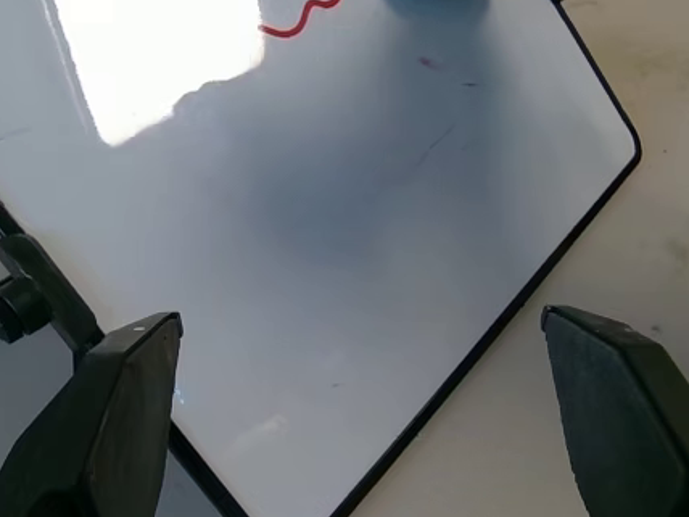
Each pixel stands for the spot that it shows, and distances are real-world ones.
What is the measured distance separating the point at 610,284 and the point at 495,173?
0.046 m

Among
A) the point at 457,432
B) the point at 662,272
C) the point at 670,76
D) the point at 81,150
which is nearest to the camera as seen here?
the point at 81,150

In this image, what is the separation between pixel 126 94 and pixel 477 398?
9.1cm

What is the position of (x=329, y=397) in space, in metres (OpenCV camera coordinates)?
(-0.003, 0.024, 0.108)

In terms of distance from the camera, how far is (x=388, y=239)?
5.04 inches

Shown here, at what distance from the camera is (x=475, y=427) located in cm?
13.1

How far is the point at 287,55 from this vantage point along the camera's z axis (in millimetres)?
123

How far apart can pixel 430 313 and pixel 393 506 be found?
3.9cm

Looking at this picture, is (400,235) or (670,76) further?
(670,76)

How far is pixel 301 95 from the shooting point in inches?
4.85

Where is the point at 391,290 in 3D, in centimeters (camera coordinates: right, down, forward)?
(0.9, 0.6, 12.5)

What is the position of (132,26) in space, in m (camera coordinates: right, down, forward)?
(-0.034, -0.037, 0.103)

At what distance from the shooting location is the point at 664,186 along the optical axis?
201mm

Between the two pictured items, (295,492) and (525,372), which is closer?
(295,492)

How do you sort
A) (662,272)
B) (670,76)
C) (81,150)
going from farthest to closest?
(670,76) > (662,272) > (81,150)

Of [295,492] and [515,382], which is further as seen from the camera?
[515,382]

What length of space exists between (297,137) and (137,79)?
0.031 metres

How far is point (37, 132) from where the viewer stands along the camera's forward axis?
88 millimetres

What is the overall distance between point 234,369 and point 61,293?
0.029 meters

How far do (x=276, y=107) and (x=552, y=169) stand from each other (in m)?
0.088

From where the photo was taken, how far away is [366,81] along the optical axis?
5.35 inches

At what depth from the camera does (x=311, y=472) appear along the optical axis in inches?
4.01

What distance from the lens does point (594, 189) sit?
0.614ft
